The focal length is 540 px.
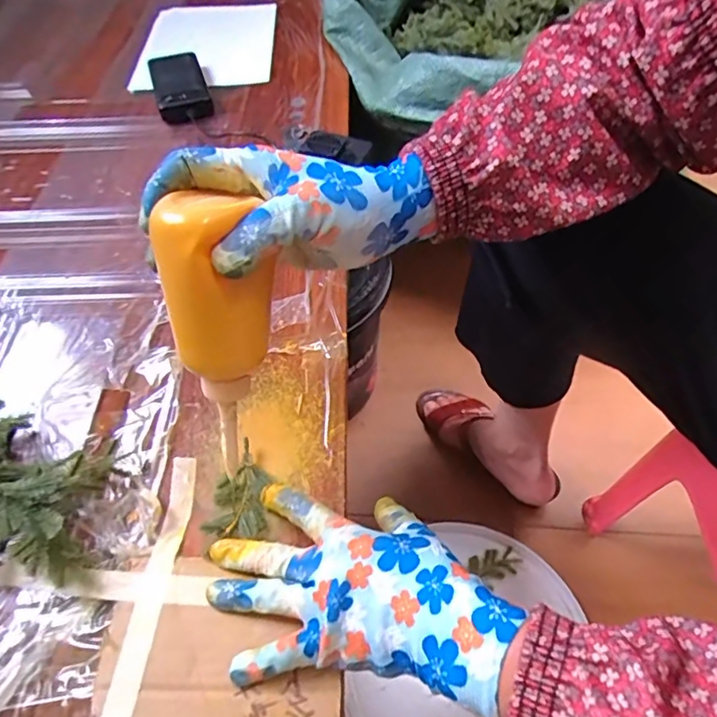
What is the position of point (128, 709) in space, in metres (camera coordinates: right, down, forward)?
(-0.136, 0.208, 0.321)

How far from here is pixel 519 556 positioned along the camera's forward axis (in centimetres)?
67.7

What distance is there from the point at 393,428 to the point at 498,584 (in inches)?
10.63

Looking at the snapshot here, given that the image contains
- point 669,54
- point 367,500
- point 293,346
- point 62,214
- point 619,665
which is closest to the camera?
point 619,665

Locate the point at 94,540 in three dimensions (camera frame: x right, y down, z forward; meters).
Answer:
(-0.192, 0.133, 0.394)

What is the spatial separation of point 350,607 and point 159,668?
12.6 centimetres

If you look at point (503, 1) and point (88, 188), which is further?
point (503, 1)

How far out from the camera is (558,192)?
338 millimetres

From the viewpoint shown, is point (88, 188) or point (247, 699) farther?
point (88, 188)

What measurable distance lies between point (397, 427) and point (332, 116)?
0.46 metres

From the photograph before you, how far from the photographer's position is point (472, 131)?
319 millimetres

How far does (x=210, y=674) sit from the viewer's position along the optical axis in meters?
0.33

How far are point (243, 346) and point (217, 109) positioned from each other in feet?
1.80

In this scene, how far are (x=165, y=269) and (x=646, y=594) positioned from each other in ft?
2.18

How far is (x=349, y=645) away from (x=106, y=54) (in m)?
0.83

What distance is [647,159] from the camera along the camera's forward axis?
13.88 inches

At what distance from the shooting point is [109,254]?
0.57 metres

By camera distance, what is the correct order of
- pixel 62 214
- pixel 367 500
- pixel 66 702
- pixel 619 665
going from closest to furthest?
pixel 619 665 → pixel 66 702 → pixel 62 214 → pixel 367 500

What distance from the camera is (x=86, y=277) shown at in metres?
0.55

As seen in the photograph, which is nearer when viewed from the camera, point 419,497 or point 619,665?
point 619,665

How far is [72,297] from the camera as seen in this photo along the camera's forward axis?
545mm

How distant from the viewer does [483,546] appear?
0.69m

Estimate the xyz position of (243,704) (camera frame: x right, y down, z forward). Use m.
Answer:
(-0.069, 0.206, 0.321)
